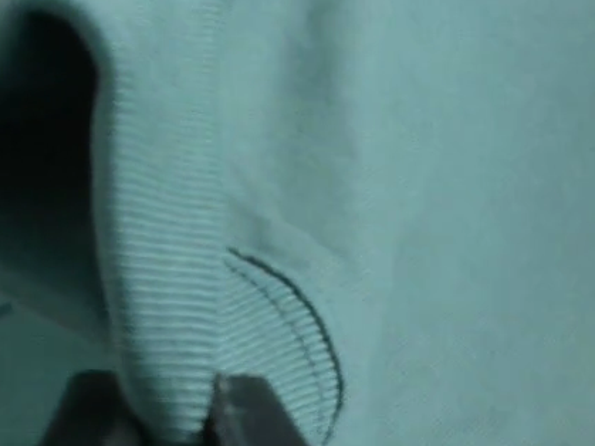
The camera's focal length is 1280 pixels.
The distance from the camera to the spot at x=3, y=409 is 311 mm.
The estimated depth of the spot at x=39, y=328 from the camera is 314 mm.
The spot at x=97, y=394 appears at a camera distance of 109 mm.
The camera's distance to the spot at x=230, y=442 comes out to 101 mm.
